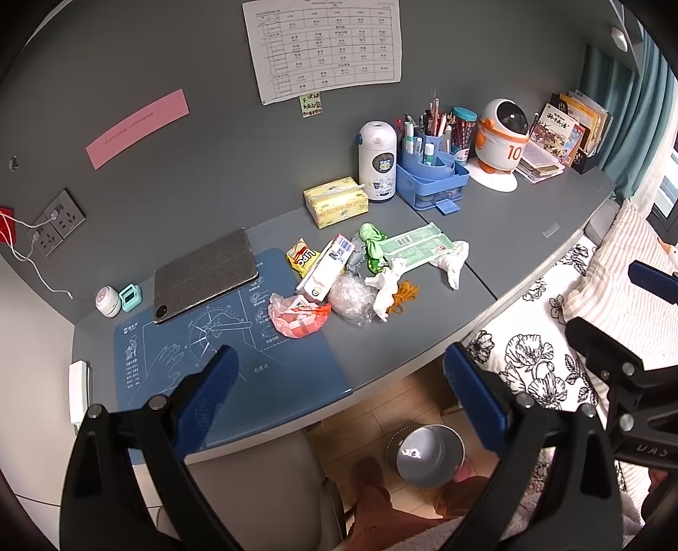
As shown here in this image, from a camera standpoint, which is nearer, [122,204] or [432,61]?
[122,204]

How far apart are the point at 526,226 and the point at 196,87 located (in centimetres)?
76.1

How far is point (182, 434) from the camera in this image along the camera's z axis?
0.202 feet

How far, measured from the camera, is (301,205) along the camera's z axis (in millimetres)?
594

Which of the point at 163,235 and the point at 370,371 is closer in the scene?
the point at 370,371

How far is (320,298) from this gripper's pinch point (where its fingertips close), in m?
0.28

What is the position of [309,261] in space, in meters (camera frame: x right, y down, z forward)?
(-0.056, -0.025, 0.475)

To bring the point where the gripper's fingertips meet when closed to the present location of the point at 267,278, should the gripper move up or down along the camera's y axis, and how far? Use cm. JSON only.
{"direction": "up", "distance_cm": 2.8}

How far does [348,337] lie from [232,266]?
267mm

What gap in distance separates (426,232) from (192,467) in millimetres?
842

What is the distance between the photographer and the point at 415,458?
0.80m

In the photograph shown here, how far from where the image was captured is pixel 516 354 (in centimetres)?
44.9

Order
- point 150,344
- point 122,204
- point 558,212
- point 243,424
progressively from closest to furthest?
point 243,424, point 122,204, point 150,344, point 558,212

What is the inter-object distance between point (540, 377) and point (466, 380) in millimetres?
527

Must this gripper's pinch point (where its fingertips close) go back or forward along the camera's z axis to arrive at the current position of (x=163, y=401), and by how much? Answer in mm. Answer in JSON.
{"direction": "back", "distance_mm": 64}

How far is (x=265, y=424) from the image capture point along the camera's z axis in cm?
32.1

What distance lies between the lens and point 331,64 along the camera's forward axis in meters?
0.36

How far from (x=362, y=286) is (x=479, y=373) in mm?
319

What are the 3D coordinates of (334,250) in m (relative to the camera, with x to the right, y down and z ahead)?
(-0.009, -0.042, 0.434)

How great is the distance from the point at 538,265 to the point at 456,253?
21.8 cm

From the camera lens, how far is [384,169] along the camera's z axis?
51.6 centimetres

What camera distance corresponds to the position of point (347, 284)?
1.316 ft

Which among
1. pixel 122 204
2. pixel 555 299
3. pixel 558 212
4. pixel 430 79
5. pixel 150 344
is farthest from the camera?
pixel 558 212

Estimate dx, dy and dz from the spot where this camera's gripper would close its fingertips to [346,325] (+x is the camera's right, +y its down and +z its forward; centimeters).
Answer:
(1.1, 4.7, 28.7)

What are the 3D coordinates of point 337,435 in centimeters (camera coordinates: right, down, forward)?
(-1.2, 65.8, 92.0)

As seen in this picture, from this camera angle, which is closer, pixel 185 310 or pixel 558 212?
pixel 185 310

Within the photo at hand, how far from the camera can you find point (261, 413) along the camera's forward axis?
1.087ft
